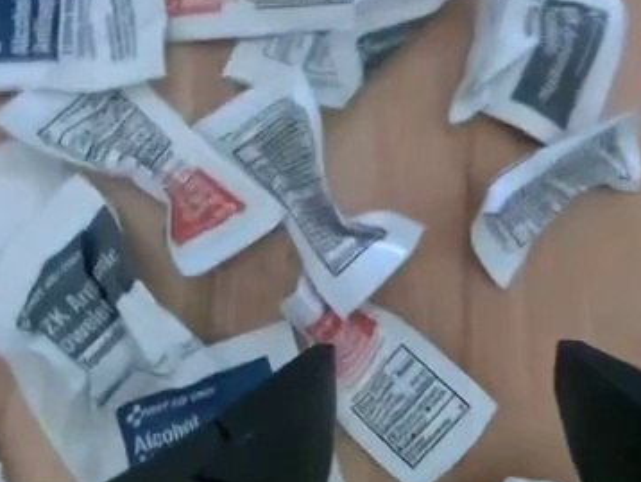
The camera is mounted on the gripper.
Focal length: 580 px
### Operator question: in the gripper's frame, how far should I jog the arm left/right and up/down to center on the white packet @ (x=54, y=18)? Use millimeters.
The gripper should go 89 mm left and 62 mm up.

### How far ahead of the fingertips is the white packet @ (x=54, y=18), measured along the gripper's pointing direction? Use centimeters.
The white packet @ (x=54, y=18): 4.9 cm.

